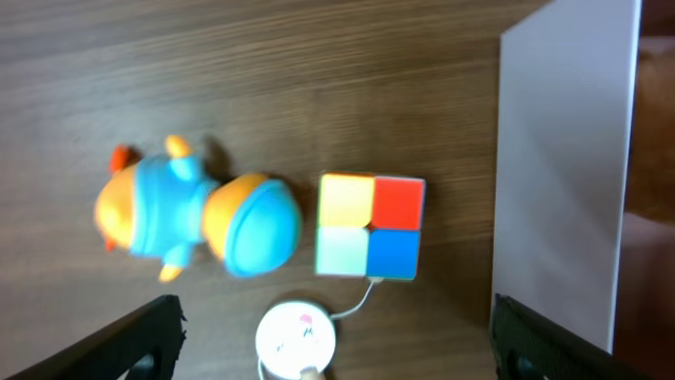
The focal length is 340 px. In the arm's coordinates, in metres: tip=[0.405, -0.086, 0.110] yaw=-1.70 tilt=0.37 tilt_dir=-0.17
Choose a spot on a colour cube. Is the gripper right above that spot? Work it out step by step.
Colour cube: at (371, 205)
Going straight down, the gripper lands at: (333, 248)
Offset right in the picture ≈ 0.018 m
Offset up in the picture ≈ 0.020 m
Picture right, in the arm's axes = (cos(yaw), sin(yaw)) = (cos(-1.70), sin(-1.70)) = (-0.129, -0.992)
Picture up, in the arm's axes = (-sin(yaw), cos(yaw)) = (0.992, -0.129)
Move = offset right · picture right + offset up · picture up = 0.018 · (-0.129, -0.992) + 0.020 · (0.992, -0.129) = (0.018, -0.020) m
Goal = tip + move = (0.405, -0.086) + (0.018, -0.020) = (0.423, -0.106) m
Distance to move = √(0.018² + (-0.020)²) = 0.027 m
Lined up (within 0.02 m)? 0.027 ≥ 0.02, so no
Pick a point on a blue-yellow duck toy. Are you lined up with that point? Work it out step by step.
Blue-yellow duck toy: at (165, 209)
Going straight down, the gripper lands at: (333, 248)
Offset right in the picture ≈ -0.084 m
Offset up in the picture ≈ 0.016 m
Picture right, in the arm's axes = (cos(yaw), sin(yaw)) = (cos(-1.70), sin(-1.70)) = (-0.129, -0.992)
Picture up, in the arm's axes = (-sin(yaw), cos(yaw)) = (0.992, -0.129)
Move = offset right · picture right + offset up · picture up = -0.084 · (-0.129, -0.992) + 0.016 · (0.992, -0.129) = (0.027, 0.081) m
Goal = tip + move = (0.405, -0.086) + (0.027, 0.081) = (0.432, -0.005) m
Distance to move = √(0.027² + 0.081²) = 0.085 m
Lined up (within 0.02 m)? 0.085 ≥ 0.02, so no
